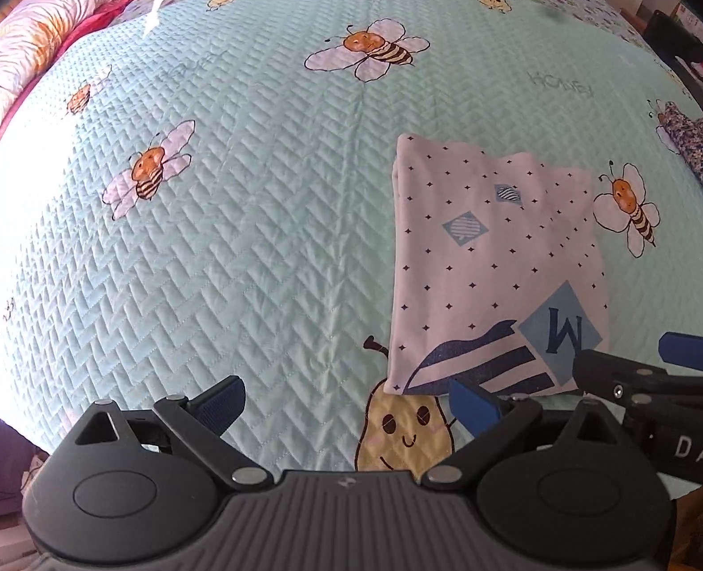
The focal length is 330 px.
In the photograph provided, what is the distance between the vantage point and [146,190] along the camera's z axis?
0.315m

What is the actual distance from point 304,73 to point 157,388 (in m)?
0.400

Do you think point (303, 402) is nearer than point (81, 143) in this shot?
Yes

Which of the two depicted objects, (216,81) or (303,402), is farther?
(216,81)

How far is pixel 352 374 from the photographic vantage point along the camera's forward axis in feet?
0.797

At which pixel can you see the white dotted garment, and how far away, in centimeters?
(498, 265), 23.6 centimeters

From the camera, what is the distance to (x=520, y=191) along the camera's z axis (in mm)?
270

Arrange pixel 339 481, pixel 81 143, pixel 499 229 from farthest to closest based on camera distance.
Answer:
pixel 81 143, pixel 499 229, pixel 339 481

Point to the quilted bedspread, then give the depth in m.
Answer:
[245, 247], 0.281 m

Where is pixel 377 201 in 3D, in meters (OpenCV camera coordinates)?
(0.023, -0.076, 0.292)

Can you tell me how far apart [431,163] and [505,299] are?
13.4 cm

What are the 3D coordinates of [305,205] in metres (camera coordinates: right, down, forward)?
(-0.042, -0.073, 0.293)

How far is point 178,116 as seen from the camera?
0.353m

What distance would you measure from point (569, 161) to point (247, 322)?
0.385 metres

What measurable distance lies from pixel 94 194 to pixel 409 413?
447mm

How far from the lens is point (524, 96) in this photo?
342 millimetres

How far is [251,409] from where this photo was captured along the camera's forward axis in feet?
0.776

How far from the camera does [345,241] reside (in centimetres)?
27.9

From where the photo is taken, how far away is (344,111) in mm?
332
